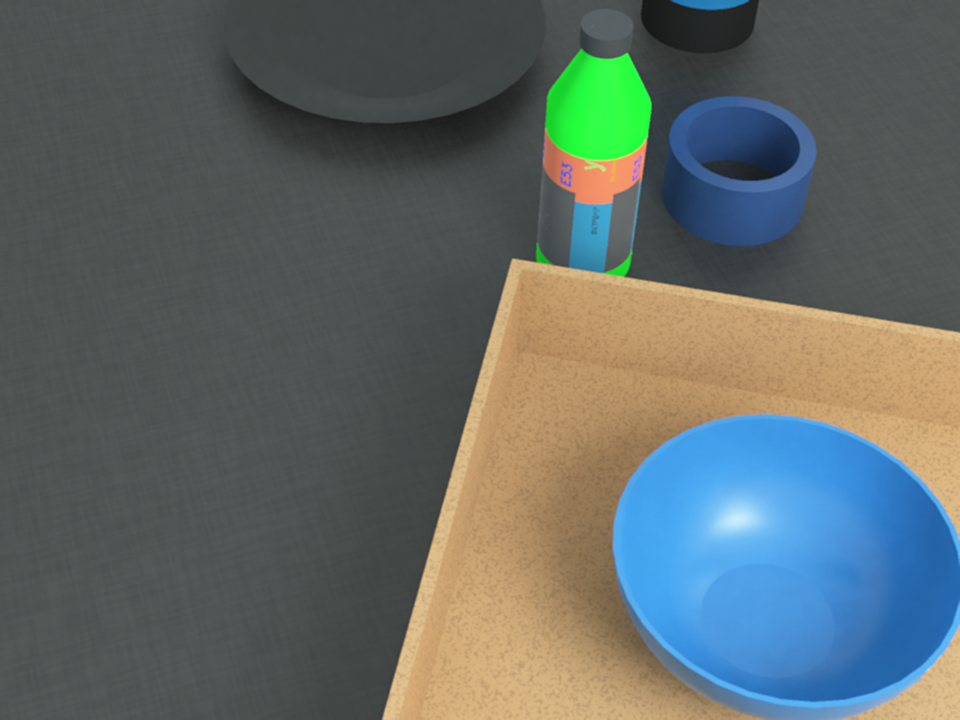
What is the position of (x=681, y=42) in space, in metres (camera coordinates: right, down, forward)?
(0.152, -0.239, 1.166)

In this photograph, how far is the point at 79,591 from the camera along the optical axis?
2.757ft

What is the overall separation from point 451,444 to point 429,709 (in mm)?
176

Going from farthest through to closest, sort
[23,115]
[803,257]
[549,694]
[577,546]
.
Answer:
[23,115]
[803,257]
[577,546]
[549,694]

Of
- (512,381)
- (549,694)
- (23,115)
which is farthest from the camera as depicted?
(23,115)

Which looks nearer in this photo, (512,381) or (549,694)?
(549,694)

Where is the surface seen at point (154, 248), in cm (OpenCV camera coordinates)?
(-21.4, -7.3, 101.7)

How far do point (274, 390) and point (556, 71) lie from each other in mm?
364

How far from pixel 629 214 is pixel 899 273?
0.634ft

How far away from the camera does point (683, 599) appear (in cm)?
83.5

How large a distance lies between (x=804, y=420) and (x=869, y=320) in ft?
0.283

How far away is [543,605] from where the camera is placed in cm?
83.8

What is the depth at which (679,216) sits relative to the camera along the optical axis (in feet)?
3.411

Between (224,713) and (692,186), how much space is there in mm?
455

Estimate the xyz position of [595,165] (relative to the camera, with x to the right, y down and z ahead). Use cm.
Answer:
(6.9, -11.6, 92.0)

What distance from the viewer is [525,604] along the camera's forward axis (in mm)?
838

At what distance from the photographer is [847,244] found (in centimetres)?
103.5

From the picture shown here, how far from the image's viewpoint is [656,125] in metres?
1.112

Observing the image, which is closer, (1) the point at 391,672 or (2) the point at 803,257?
(1) the point at 391,672

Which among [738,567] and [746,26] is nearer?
[738,567]

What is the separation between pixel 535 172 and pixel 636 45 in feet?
0.547

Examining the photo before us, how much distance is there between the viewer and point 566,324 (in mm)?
933

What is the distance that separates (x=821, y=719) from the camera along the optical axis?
740 millimetres
